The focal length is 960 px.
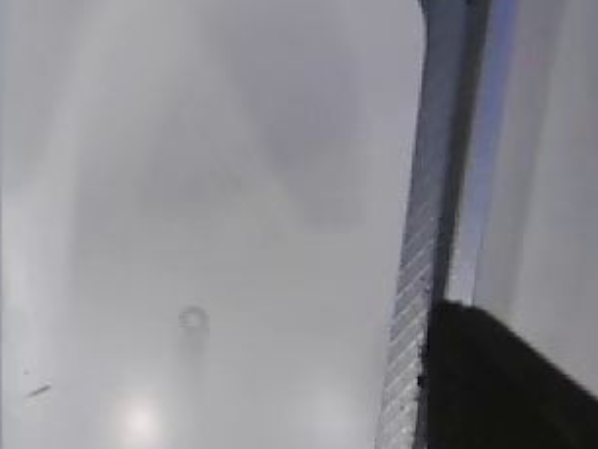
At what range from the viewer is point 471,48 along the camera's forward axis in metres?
0.179

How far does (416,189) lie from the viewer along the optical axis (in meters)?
0.191

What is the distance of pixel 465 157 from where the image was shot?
0.188 metres

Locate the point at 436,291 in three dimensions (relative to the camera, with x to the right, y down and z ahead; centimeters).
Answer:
(2.7, 1.3, 20.0)

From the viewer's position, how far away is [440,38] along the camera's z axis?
0.178 m

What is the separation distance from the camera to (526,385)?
101 mm

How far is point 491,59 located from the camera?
18.0 cm

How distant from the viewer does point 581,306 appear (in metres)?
0.202

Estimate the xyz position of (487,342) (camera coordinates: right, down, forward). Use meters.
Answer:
(0.020, 0.013, 0.110)

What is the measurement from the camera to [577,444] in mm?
91

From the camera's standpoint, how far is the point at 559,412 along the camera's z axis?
9.7 centimetres

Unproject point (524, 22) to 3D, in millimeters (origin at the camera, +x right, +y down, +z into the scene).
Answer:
(40, -36, 178)
